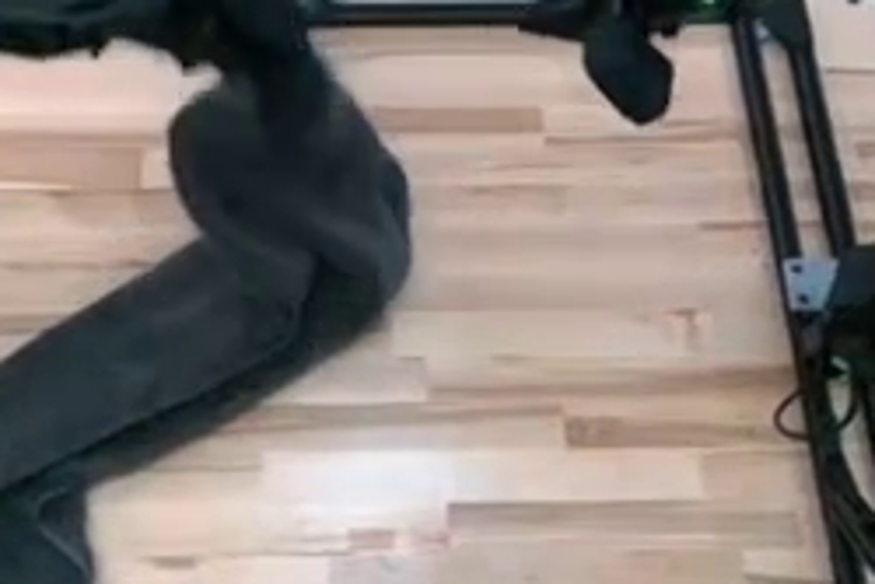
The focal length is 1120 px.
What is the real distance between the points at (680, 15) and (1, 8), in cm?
42.3
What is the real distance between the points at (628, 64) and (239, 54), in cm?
29.7
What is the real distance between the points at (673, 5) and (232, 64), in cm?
31.6
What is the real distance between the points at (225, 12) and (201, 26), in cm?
2.1
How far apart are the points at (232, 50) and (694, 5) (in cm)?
32.3
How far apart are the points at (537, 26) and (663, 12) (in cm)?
9.2
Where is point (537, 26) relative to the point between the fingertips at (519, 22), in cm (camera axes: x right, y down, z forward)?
0.9, 0.4, -1.3
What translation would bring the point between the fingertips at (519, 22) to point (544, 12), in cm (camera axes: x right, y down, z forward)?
1.2, -0.3, -2.5
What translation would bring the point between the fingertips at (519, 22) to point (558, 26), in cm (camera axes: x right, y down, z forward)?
2.1, 0.6, -2.5
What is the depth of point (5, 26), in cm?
70.6
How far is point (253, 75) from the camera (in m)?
0.840
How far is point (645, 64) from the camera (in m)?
0.659
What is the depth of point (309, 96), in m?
0.786
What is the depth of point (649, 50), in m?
0.667
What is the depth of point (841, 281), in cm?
92.2
